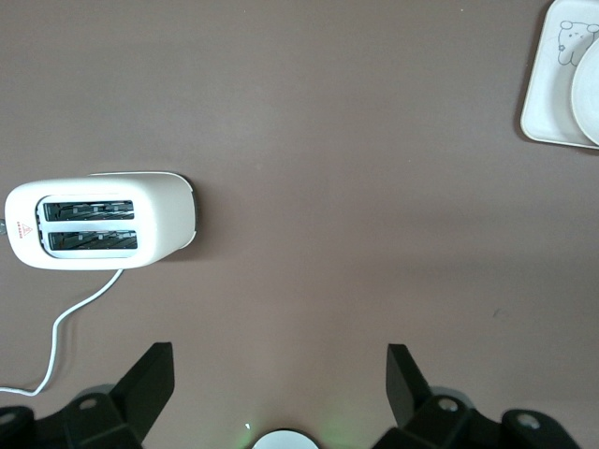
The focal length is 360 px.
depth from camera for the surface at 314,388
Roughly is fine.
692 millimetres.
Please tell me whether the surface at 281,357 or the surface at 400,350 is farther from the camera.
The surface at 281,357.
Please tell me the depth of the surface at 237,43 as seen from the camera. Roughly is fine.
592 millimetres.
Q: distance between the surface at 542,309 and the surface at 281,357? Roughly is fine.
481 millimetres.
The surface at 334,264 — depth? Roughly is fine.
648 millimetres.
